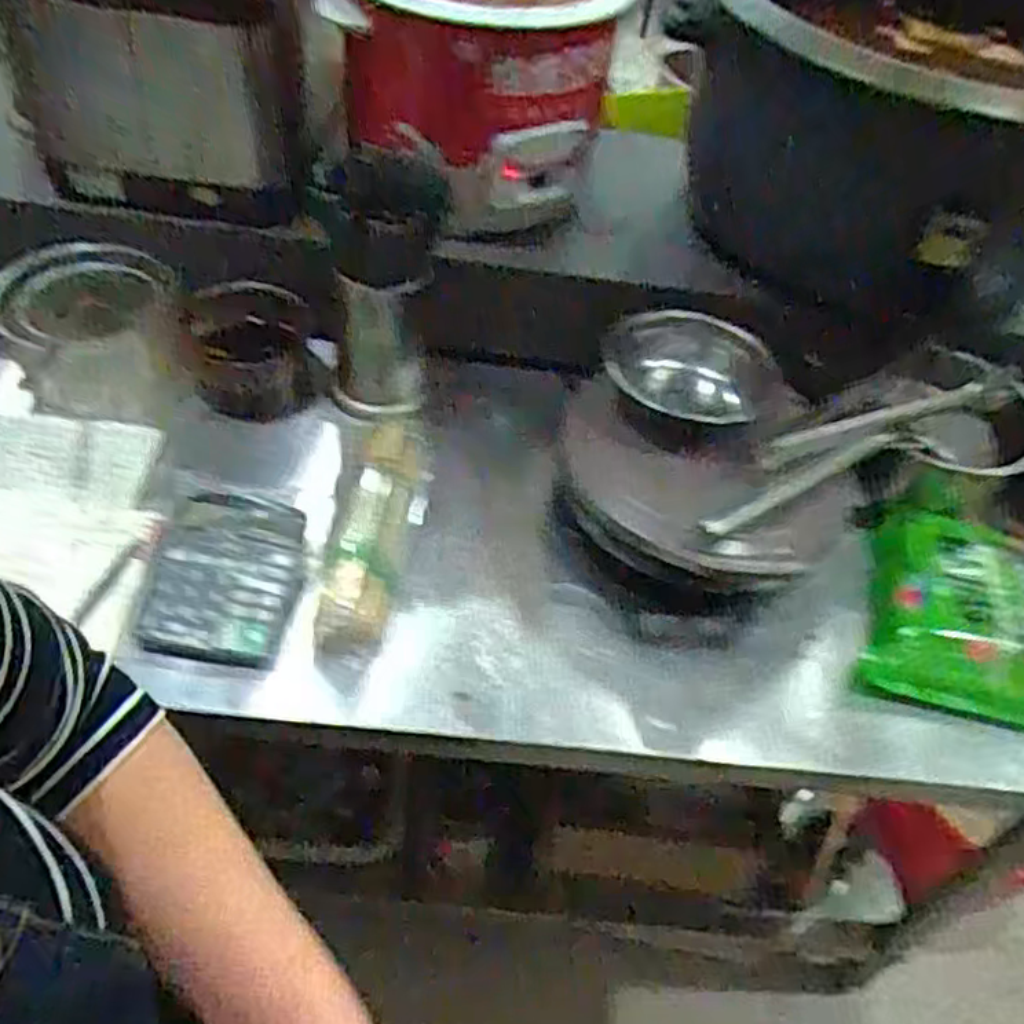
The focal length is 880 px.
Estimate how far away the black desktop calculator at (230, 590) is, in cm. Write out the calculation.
Edge pixels: (245, 494), (202, 662)
Real span ~ 15.1 cm
Apparent span = sqrt((245 - 202)**2 + (662 - 494)**2) = 173 px
Distance from the camera = focal length * real span / apparent span = 880 * 15.1 / 173 = 76.8 cm
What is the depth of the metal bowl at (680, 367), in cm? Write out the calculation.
Edge pixels: (609, 330), (780, 386)
Real span ~ 18.5 cm
Apparent span = sqrt((780 - 609)**2 + (386 - 330)**2) = 180 px
Distance from the camera = focal length * real span / apparent span = 880 * 18.5 / 180 = 90.4 cm
